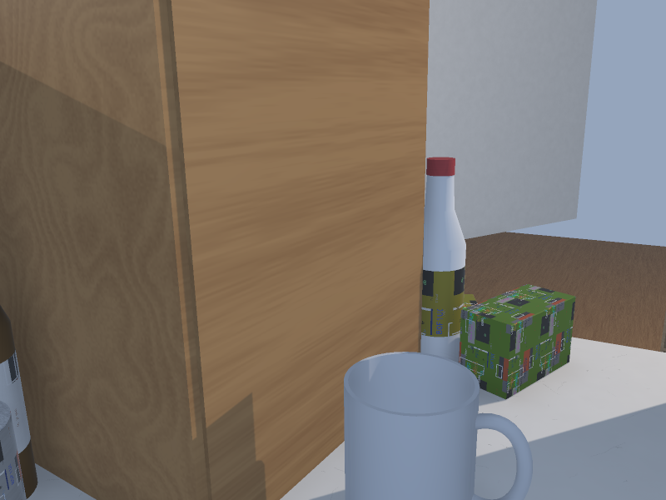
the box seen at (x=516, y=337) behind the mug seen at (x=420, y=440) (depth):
21.5cm
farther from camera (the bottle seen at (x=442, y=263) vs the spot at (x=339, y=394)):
The bottle seen at (x=442, y=263)
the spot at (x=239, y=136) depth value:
35.1cm
